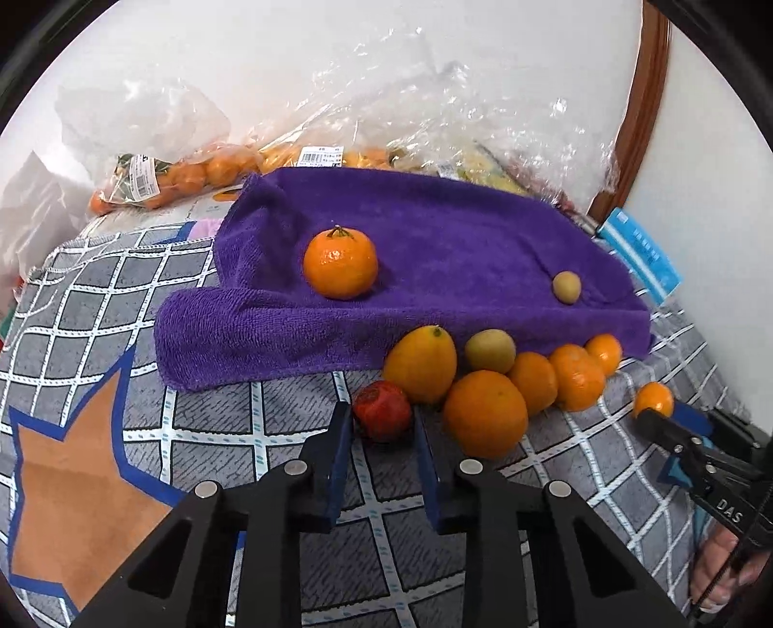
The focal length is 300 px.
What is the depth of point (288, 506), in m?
0.062
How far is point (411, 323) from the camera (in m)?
0.134
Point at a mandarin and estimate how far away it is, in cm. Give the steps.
Pixel: (341, 264)
Edges: (304, 256), (377, 271)
Size in pixels = √((377 - 304)² + (271 - 256)²) = 75 px
Actual size ≈ 4.3 cm
Depth = focal length × actual size / size in pixels = 300 × 4.3 / 75 = 17.2 cm
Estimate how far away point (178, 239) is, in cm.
19.8
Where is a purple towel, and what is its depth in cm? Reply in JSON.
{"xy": [435, 251], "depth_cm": 23.4}
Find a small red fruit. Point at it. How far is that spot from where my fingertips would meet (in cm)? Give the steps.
Where the fingertips would meet: pixel (380, 413), depth ≈ 13.1 cm
Small red fruit: pixel (383, 409), depth ≈ 11.3 cm
Forward = object depth - fingertip depth = 11.3 - 13.1 = -1.8 cm
Right of the fingertips ≈ 0.1 cm
Down from the fingertips ≈ -0.6 cm
Total distance = √(forward² + right² + down²) = √((-1.8)² + 0.1² + (-0.6)²) = 1.9 cm
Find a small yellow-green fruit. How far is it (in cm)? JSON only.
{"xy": [566, 287], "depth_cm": 21.0}
